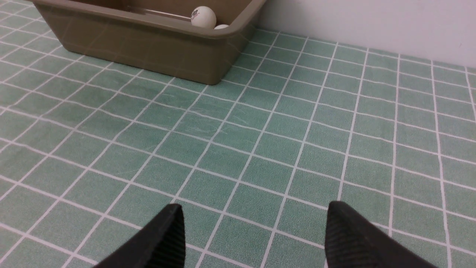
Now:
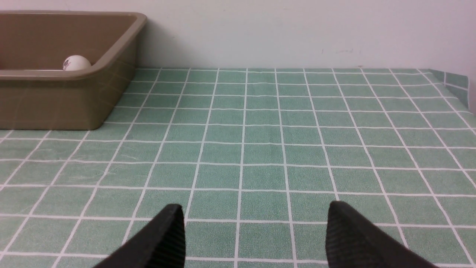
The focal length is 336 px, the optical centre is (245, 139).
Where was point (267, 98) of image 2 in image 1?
[385, 87]
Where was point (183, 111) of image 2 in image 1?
[295, 83]
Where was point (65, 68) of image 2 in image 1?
[193, 18]
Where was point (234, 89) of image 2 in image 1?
[351, 69]
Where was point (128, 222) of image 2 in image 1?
[234, 182]
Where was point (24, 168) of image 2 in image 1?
[150, 108]
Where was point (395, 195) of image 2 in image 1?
out of view
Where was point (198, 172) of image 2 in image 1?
[302, 151]
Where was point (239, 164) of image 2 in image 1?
[344, 153]
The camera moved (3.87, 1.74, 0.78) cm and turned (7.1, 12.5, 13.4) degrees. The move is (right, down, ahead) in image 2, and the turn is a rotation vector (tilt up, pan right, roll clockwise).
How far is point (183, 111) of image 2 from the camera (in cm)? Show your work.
In image 1: (295, 83)
Lens distortion: small
Without the rotation = (295, 83) rotated by (-7.1, -12.5, -13.4) degrees = (212, 124)
Shift in x = 212 − 183 = 29 px
Pixels from centre = 212 − 245 = -33 px
Depth = (focal length × move right − pixels from centre × move ahead) / shift = (336 × 3.87 − (-33) × 0.78) / 29 = (1300.32 − (-25.74)) / 29 = 1326.06 / 29 = 45.7 cm
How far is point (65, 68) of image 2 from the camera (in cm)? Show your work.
In image 1: (193, 18)
Lens distortion: small
Without the rotation = (193, 18) rotated by (-7.1, -12.5, -13.4) degrees = (94, 81)
Shift in x = 94 − 65 = 29 px
Pixels from centre = 94 − 245 = -151 px
Depth = (focal length × move right − pixels from centre × move ahead) / shift = (336 × 3.87 − (-151) × 0.78) / 29 = (1300.32 − (-117.78)) / 29 = 1418.1 / 29 = 48.9 cm
